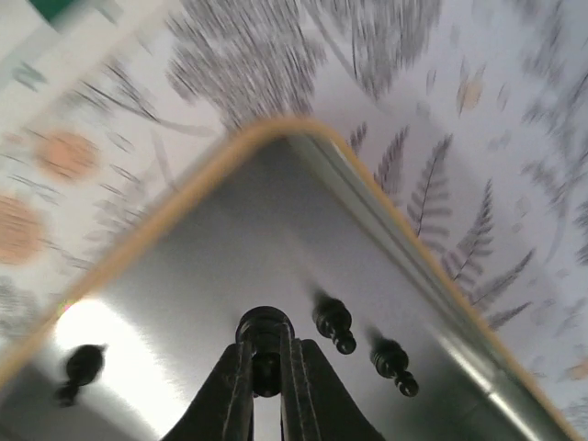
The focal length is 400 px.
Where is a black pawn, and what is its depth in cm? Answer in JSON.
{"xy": [333, 319], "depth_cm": 16.8}
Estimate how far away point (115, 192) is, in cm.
15.4
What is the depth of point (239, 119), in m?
0.153
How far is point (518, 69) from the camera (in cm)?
16.0
